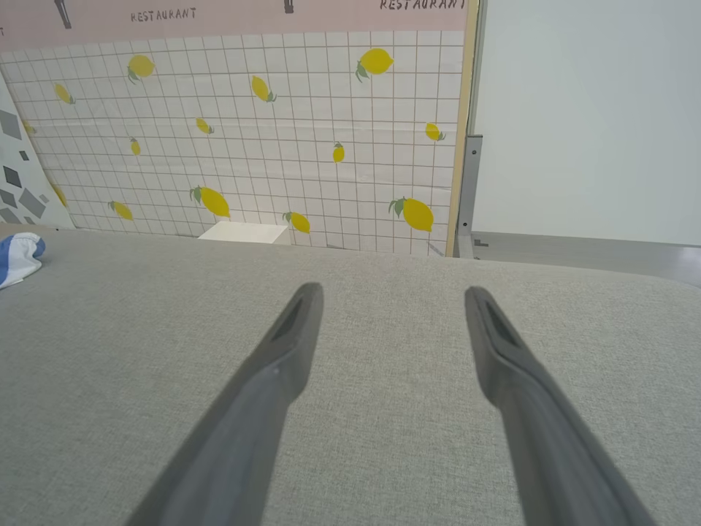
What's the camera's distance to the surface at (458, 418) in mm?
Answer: about 248 millimeters
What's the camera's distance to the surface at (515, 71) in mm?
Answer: about 837 millimeters
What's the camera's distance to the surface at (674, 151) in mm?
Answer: about 833 millimeters
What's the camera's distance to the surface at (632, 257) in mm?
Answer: about 1006 millimeters
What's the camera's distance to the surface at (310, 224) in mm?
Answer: about 1032 millimeters
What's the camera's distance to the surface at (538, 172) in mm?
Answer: about 944 millimeters
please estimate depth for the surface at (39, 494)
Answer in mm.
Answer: about 232 millimeters
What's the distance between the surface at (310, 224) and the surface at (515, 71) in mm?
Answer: about 651 millimeters
